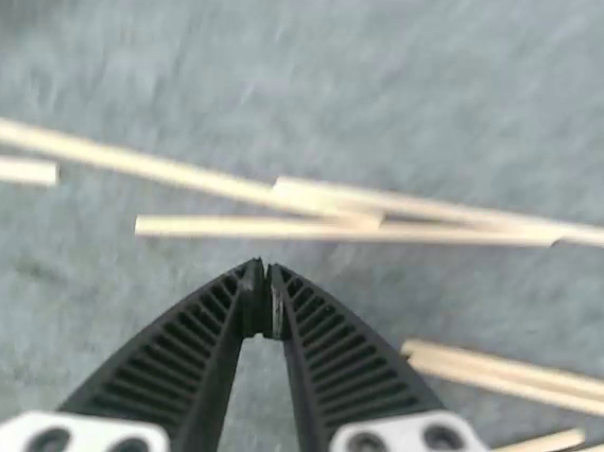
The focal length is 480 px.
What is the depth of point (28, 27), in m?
0.26
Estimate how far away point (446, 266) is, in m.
0.23
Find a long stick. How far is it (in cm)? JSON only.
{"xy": [67, 146], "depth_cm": 22.8}
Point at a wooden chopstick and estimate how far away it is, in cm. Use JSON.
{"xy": [150, 224], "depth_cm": 21.8}
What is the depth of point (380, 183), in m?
0.24
